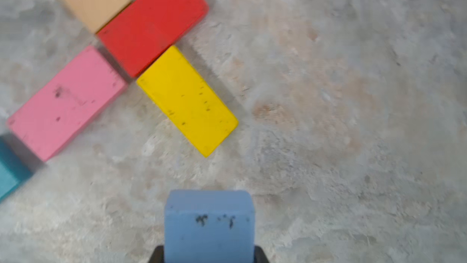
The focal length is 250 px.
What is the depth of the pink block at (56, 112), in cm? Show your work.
Actual span: about 6.2 cm
Opposite edges: (24, 143), (109, 64)
Span in pixels = sqrt((109 - 24)^2 + (143 - 64)^2) = 116 px
Depth = focal length * actual span / span in pixels = 250 * 6.2 / 116 = 13.4 cm
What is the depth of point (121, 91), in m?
0.152
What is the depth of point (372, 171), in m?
0.200
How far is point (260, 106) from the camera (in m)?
0.180
